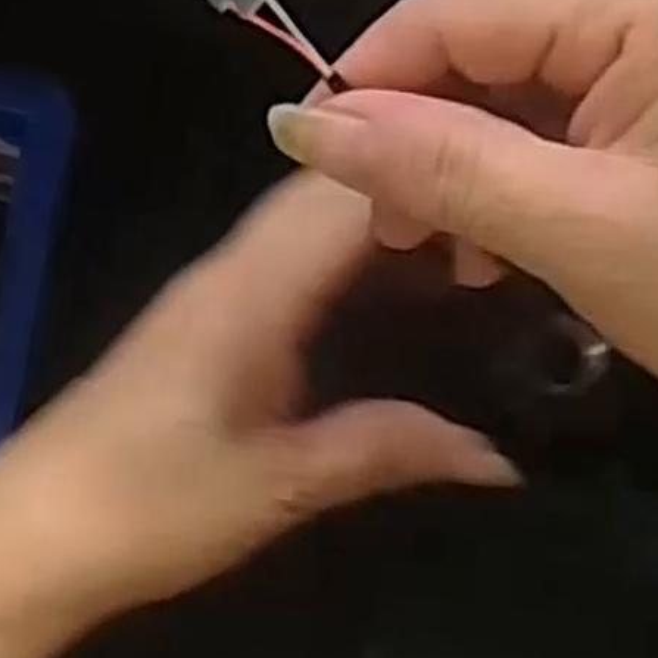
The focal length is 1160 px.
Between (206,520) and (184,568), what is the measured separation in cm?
1.2

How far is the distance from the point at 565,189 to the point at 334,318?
0.087 metres

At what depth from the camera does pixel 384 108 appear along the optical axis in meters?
0.197

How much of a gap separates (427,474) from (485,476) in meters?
0.012

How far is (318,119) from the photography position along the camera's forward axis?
0.198 m

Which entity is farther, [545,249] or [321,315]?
[321,315]

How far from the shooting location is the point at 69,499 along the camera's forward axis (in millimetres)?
252

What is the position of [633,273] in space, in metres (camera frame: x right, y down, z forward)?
(0.047, -0.009, 0.183)

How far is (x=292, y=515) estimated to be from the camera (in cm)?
26.1

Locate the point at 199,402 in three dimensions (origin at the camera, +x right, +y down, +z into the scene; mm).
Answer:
(-28, 16, 252)

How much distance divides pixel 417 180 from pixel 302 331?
68mm

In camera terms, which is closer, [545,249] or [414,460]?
[545,249]

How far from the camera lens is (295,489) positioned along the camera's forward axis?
259mm

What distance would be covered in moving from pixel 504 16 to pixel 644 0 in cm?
2.2

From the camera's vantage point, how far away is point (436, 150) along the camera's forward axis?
19.2 centimetres

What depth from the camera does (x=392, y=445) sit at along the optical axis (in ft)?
0.859

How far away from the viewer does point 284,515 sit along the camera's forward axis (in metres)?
0.260

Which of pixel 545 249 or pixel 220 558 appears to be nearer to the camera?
pixel 545 249

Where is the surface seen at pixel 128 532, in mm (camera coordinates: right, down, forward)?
(-43, 43, 250)

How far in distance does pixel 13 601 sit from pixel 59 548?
0.049 feet

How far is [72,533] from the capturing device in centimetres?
25.0
